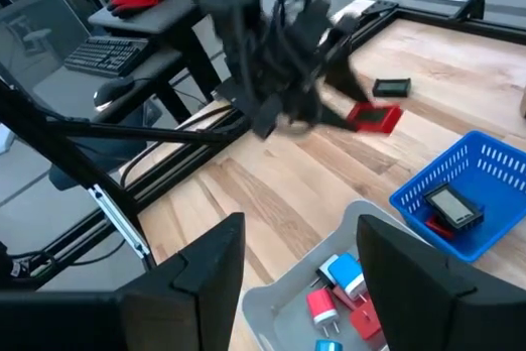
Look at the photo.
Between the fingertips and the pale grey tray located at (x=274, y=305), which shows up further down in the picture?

the pale grey tray located at (x=274, y=305)

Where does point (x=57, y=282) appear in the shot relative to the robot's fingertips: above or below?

below

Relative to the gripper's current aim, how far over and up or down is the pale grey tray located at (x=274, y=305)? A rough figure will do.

left: 7 millimetres; down: 244 millimetres

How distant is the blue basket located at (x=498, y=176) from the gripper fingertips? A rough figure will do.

~422 millimetres

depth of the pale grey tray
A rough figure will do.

~408 millimetres

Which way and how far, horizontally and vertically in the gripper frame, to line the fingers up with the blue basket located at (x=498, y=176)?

right: 284 millimetres; down: 97 millimetres

